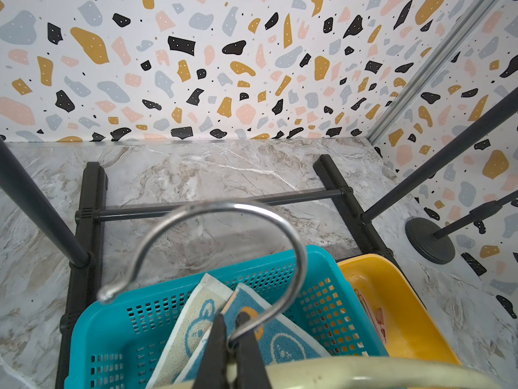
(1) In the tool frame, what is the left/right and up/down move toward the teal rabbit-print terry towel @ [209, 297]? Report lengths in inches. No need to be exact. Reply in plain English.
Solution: Move the gripper 1 in left and 5 in down.
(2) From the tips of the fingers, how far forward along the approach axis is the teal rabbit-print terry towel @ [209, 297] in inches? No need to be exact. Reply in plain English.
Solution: 5 in or so.
